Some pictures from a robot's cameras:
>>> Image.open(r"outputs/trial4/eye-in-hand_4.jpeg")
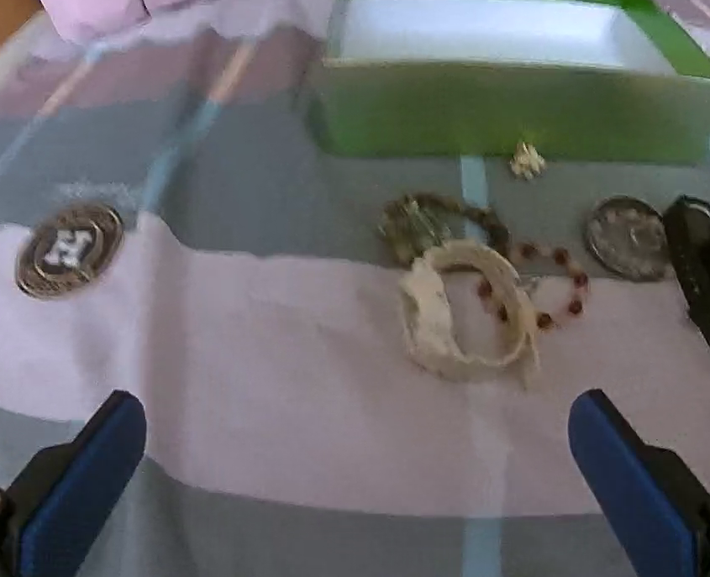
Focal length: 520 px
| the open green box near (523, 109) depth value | 12 in |
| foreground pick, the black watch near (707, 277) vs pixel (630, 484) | pixel (630, 484) |
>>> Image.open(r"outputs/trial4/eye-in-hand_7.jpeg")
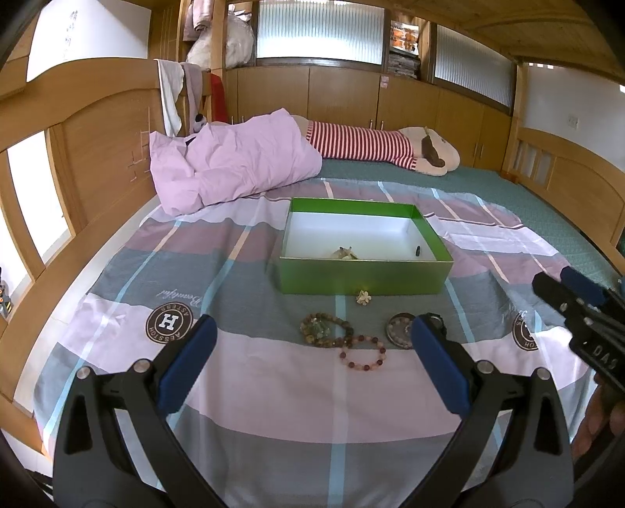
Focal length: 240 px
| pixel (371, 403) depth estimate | 9 in |
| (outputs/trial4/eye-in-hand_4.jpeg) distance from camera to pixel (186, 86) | 15 in |
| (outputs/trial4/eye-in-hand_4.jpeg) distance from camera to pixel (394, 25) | 17 in |
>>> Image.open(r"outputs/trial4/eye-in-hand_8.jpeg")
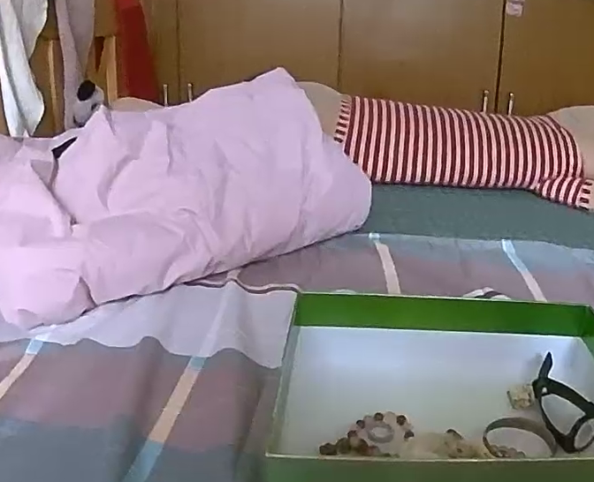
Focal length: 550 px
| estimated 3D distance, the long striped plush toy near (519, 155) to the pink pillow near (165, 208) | 29 in |
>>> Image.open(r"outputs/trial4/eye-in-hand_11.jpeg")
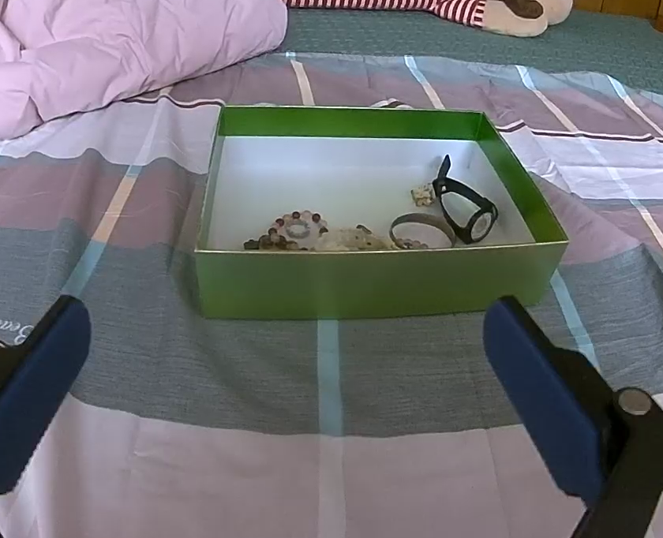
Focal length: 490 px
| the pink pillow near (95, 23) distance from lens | 20 in |
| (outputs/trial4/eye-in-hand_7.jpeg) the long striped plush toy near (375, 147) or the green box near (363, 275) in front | the green box |
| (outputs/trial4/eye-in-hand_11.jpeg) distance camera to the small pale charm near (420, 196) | 18 in |
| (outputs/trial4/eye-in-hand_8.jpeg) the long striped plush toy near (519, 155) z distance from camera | 41 in |
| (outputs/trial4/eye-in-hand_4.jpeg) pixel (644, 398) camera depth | 8 in |
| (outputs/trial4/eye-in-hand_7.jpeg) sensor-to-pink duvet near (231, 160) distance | 24 in |
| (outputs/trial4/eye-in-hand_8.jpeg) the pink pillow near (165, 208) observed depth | 25 in |
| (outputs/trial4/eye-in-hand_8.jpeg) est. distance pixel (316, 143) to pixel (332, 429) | 19 in |
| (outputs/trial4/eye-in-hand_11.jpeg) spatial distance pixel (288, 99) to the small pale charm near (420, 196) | 10 in |
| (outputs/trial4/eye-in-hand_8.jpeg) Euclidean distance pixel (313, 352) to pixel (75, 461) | 9 in |
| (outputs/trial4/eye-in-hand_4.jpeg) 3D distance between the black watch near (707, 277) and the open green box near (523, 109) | 6 in |
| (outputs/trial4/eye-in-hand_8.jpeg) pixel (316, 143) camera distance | 31 in |
